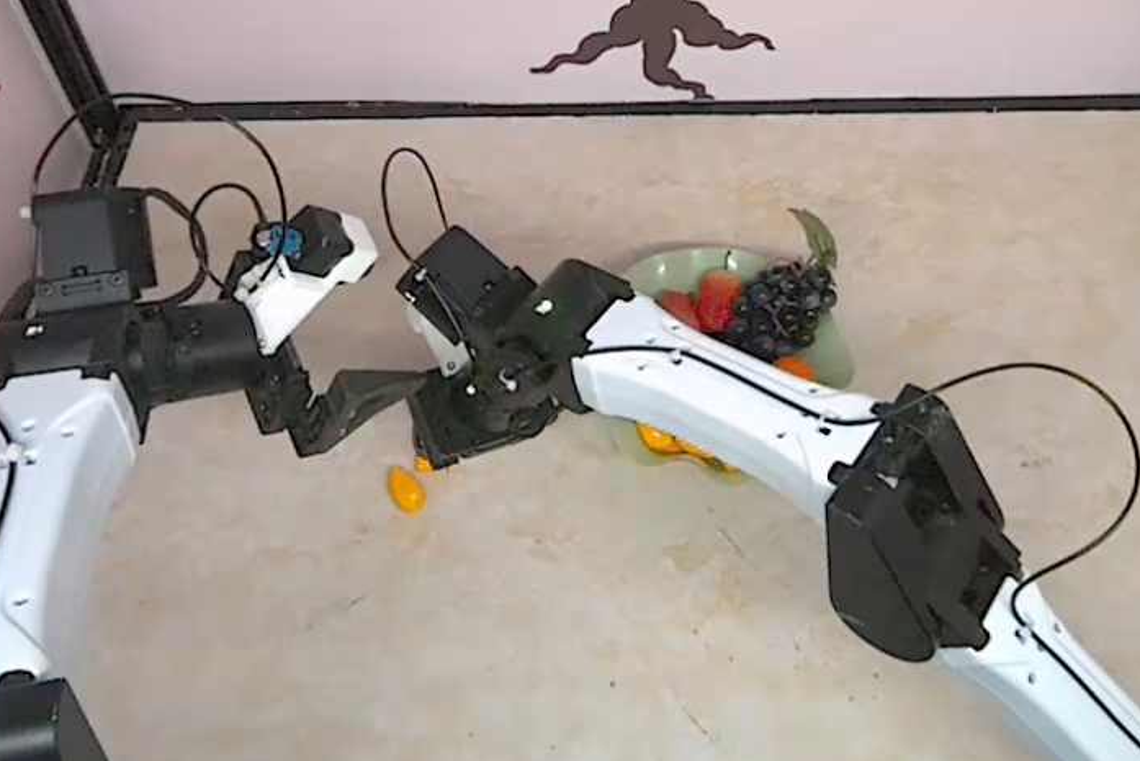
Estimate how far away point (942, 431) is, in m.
0.627
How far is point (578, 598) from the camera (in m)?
0.914
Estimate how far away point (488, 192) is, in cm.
117.2
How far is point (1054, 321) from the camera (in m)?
1.084
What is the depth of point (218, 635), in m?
0.894
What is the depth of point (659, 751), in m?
0.837
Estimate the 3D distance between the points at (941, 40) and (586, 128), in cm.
38.2
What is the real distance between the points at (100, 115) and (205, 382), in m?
0.636
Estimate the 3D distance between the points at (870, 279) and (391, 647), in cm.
52.9
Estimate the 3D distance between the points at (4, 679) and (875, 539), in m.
0.385
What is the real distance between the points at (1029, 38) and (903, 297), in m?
0.339
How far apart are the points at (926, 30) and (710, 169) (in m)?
0.273
